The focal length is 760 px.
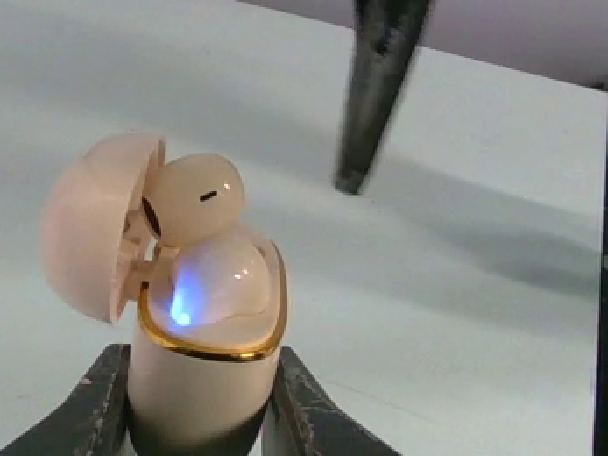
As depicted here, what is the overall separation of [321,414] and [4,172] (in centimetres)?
54.5

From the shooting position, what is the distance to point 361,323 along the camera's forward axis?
0.532 m

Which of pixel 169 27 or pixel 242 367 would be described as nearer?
pixel 242 367

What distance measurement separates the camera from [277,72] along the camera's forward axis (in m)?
0.732

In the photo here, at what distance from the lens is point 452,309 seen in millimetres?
553

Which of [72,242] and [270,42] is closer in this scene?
[72,242]

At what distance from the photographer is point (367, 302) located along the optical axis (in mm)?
544

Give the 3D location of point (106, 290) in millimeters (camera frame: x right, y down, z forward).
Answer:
(-28, 9, 102)

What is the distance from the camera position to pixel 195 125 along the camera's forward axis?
660mm

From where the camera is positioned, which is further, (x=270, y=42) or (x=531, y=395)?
(x=270, y=42)

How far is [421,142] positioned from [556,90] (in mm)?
175

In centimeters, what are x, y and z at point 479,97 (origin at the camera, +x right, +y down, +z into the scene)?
(16.2, -12.2, 74.4)

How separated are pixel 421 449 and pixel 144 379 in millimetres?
390

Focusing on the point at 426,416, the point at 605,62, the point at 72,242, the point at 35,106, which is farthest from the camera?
the point at 605,62

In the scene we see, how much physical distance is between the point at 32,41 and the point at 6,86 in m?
0.078

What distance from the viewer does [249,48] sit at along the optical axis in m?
0.756

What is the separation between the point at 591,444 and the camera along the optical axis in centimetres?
49.0

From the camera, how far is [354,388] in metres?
0.492

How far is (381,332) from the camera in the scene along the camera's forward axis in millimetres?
528

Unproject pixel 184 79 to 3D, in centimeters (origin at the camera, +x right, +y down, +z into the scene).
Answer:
(-11.3, -13.8, 70.5)

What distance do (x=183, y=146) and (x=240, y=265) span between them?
0.538 meters

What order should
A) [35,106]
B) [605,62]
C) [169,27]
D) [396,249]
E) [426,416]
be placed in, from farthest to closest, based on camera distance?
1. [605,62]
2. [169,27]
3. [35,106]
4. [396,249]
5. [426,416]

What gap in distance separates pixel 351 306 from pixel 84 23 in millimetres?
422
